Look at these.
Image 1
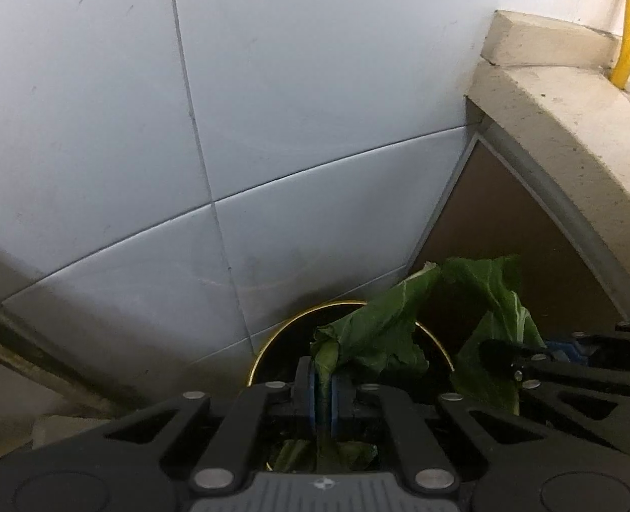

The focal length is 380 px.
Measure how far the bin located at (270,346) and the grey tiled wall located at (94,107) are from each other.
About 29.5 centimeters.
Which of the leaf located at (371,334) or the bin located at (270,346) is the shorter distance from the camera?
The leaf.
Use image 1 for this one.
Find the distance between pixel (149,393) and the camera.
About 41.0 centimeters.
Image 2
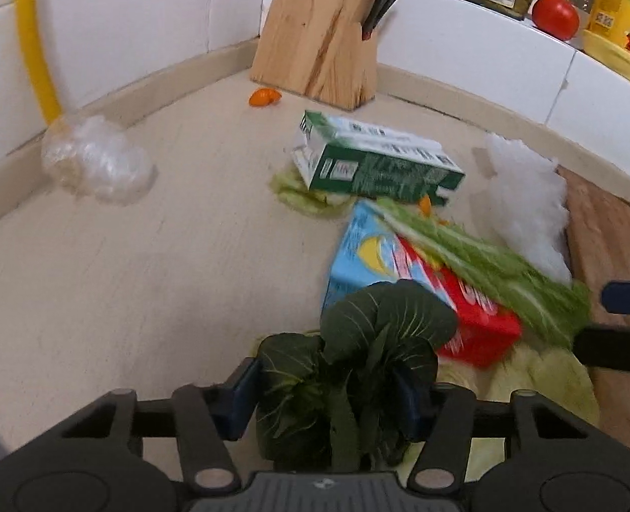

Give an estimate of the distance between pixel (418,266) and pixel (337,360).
About 8.9 centimeters.
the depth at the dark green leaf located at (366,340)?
About 12.8 centimeters.
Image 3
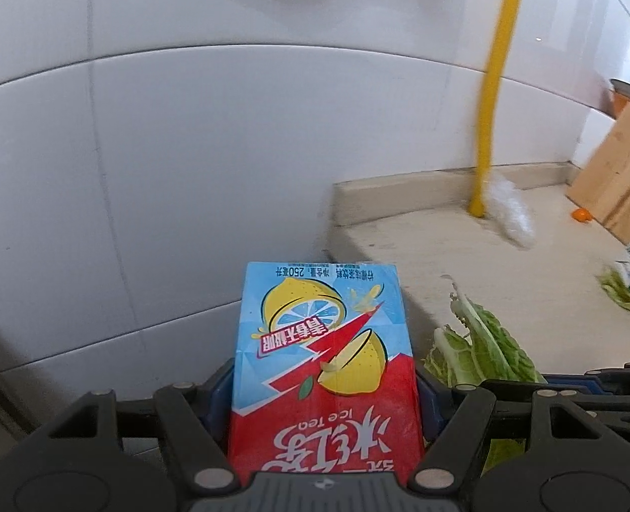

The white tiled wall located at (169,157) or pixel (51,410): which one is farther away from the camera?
Pixel (51,410).
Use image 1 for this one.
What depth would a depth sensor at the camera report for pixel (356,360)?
About 15.2 centimeters.
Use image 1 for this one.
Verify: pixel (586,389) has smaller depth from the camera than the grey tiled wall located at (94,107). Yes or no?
Yes.
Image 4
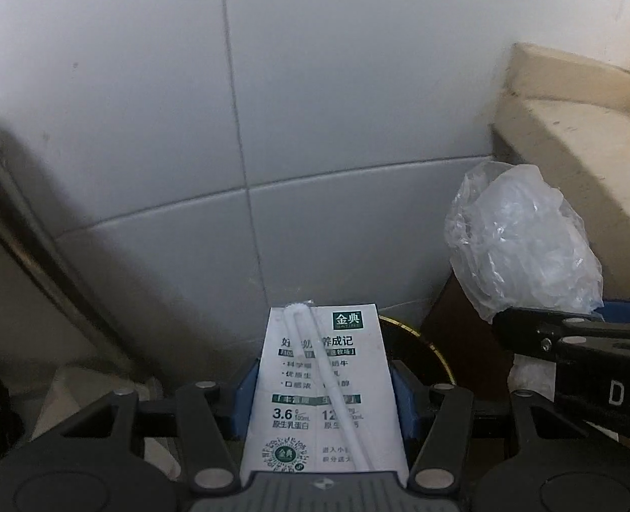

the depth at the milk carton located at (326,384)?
About 12.7 centimeters.
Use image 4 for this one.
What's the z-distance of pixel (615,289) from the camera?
About 18.2 centimeters.
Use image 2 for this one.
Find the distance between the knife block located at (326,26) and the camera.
About 36.9 centimeters.
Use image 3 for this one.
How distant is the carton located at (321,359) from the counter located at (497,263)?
About 29.3 centimeters.
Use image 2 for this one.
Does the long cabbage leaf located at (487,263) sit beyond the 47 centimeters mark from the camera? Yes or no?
No.
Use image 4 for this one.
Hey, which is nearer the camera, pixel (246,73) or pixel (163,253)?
Pixel (246,73).
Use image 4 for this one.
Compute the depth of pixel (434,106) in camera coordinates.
About 25.3 centimeters.
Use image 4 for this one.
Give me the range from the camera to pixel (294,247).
About 34.0 centimeters.
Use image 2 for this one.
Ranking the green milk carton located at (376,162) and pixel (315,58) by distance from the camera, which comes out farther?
Pixel (315,58).
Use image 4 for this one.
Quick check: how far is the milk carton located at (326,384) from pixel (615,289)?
About 19.8 centimeters.
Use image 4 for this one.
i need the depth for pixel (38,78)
About 15.4 centimeters.
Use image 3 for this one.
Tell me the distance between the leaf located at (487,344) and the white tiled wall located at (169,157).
About 23.7 centimeters.
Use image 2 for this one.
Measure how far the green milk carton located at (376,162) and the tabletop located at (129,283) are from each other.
About 18.0 centimeters.
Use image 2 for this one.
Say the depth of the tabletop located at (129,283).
About 20.9 centimeters.
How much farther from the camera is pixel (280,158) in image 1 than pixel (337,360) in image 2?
10.6 centimeters.
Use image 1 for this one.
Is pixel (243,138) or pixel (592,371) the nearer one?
Pixel (592,371).
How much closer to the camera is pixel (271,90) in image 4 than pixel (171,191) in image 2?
6.1 centimeters.
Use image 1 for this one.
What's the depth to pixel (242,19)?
About 14.3 centimeters.
